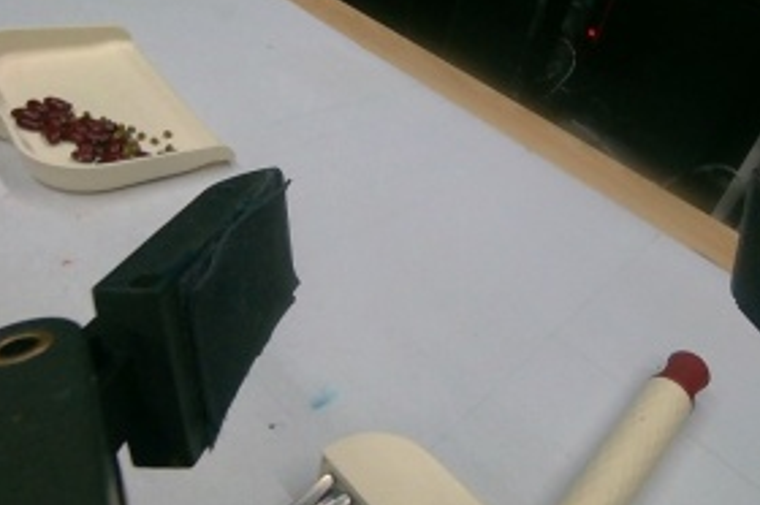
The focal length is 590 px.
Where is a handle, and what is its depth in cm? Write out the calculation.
Pixel: (631, 435)
Opposite edges: (617, 425), (661, 457)
Size in the image = √((661 − 617)² + (457 − 425)²) = 54 px
True size ≈ 2.2 cm
Distance = focal length × true size / size in the image = 590 × 2.2 / 54 = 24.0 cm
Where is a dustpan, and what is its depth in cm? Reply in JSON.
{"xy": [66, 63], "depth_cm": 41.0}
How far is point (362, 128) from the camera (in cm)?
44.0
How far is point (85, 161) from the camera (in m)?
0.33
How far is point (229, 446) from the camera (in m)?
0.22
